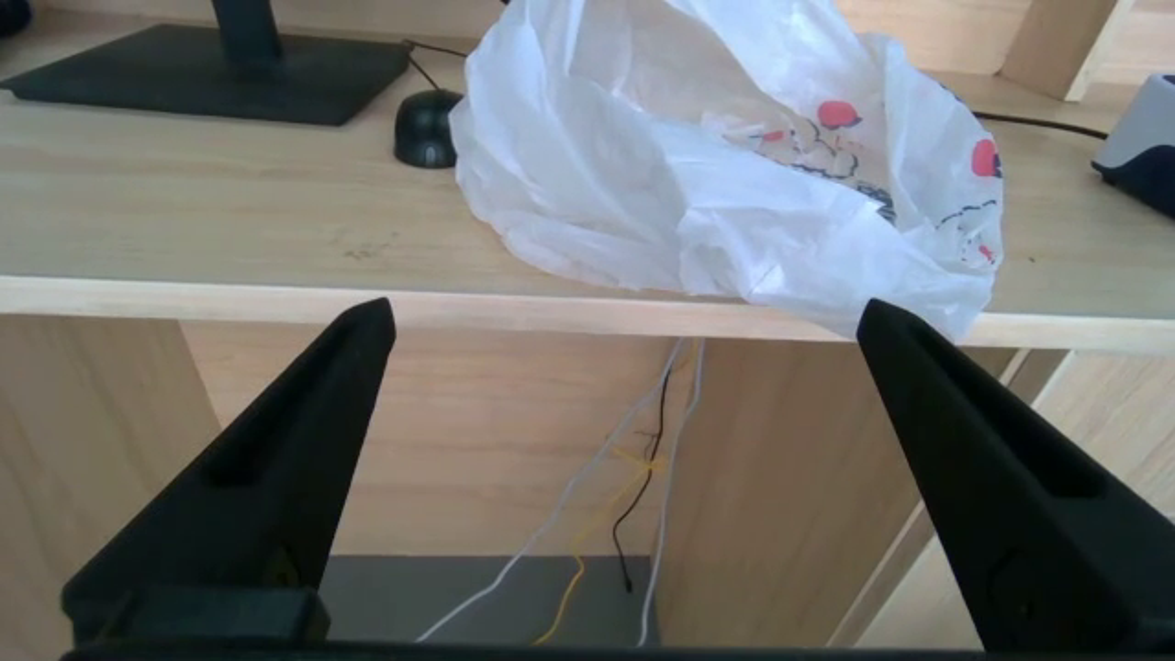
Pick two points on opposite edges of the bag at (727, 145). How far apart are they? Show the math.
Actual span ≈ 28.1 cm
Opposite edges: (468, 92), (1000, 202)
Apparent span = √((1000 - 468)² + (202 - 92)²) = 543 px
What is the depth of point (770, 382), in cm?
62.3
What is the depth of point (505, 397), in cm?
91.7
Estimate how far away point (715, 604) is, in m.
0.781
